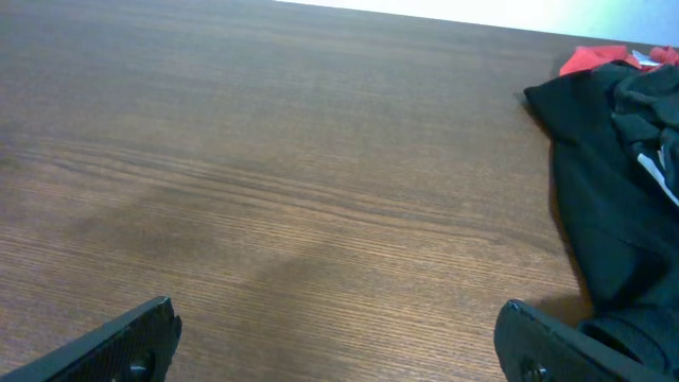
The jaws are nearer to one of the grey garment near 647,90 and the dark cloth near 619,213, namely the dark cloth.
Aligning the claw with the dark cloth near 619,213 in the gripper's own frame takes 0.218 m right and 0.055 m down.
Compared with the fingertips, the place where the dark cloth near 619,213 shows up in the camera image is higher.
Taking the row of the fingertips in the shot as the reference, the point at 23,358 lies below it.
